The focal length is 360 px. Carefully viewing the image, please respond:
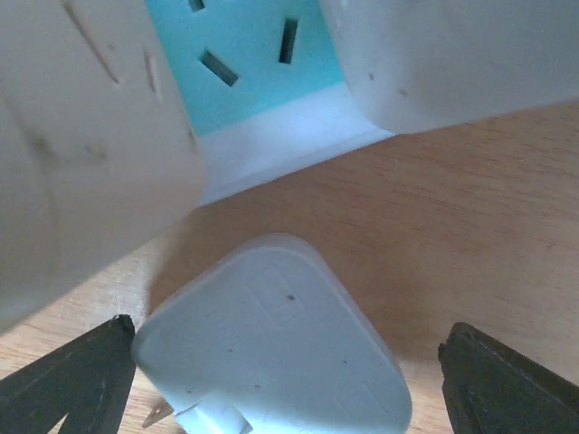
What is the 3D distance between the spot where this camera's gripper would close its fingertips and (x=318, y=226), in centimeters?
3.2

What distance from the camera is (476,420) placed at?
79mm

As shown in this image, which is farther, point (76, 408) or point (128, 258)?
point (128, 258)

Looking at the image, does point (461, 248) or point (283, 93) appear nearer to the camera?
point (283, 93)

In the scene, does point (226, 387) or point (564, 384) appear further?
point (226, 387)

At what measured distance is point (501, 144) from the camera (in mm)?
92

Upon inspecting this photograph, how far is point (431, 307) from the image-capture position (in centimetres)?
10.0

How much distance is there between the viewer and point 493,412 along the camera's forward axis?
0.255 feet

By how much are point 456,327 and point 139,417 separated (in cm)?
9.7

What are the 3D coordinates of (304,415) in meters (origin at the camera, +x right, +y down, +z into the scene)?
(0.004, 0.051, 0.090)

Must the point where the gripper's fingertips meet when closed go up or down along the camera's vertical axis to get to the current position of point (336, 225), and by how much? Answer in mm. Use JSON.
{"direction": "up", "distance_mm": 31}

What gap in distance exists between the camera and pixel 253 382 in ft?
0.291

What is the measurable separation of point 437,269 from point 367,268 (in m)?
0.019

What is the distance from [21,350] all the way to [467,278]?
5.27 inches

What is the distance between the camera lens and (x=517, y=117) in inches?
3.57

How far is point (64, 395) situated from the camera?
0.218 feet

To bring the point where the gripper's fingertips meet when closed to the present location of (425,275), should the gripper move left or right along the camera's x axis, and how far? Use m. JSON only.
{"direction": "right", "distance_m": 0.038}

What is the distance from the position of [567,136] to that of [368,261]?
0.060m

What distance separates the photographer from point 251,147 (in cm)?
6.6

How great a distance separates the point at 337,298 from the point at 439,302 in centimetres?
3.5

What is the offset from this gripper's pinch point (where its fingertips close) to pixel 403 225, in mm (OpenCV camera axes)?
(31, -31, 1)

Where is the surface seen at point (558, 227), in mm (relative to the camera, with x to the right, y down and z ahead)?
(73, 4, 95)

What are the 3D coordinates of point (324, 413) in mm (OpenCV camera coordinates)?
(9, 50, 89)

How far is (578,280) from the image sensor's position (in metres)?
0.097

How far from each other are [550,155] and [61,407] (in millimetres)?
125
